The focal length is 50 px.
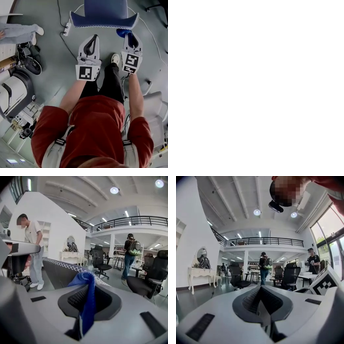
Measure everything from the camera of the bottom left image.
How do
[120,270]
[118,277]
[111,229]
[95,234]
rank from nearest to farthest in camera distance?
[118,277]
[120,270]
[111,229]
[95,234]

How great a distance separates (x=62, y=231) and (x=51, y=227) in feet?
1.797

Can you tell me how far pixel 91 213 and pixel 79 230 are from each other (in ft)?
14.491

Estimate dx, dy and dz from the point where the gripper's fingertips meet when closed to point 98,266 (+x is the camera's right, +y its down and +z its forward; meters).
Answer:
(0.418, 0.151, 1.303)

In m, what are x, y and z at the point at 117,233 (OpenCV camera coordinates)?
(2.300, -1.910, 2.706)

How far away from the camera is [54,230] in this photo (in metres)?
1.863

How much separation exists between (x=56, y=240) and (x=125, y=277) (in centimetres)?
319.2

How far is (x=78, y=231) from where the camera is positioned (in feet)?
8.408

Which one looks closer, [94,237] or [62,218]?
[62,218]

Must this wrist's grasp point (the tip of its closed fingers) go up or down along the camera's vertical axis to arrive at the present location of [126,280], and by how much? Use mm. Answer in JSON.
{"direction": "down", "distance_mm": 349}

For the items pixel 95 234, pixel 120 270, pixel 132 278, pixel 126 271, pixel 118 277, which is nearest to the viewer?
pixel 132 278

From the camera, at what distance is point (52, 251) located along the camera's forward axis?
2020mm

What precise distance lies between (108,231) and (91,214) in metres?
3.561

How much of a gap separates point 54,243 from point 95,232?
12.434ft

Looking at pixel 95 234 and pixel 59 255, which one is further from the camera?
pixel 95 234

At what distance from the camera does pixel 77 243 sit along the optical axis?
268.7cm

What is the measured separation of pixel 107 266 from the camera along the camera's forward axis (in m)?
1.393

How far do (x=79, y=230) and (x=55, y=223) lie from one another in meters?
1.318

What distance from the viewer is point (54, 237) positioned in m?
1.947

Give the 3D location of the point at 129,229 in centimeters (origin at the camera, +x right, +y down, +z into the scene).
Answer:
(275.4, -195.0, 201.3)

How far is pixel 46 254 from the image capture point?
4.864ft

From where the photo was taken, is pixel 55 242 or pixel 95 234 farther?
pixel 95 234

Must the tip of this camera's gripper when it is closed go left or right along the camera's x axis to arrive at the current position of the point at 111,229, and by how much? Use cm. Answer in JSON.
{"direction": "right", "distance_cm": 196.6}

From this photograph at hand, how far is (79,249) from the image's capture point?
9.196 ft

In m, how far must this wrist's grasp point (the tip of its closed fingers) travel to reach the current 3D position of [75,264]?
2.793

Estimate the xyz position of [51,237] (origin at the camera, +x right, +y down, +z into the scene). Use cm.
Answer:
(-141.4, -92.0, 186.4)

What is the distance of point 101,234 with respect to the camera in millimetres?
3881
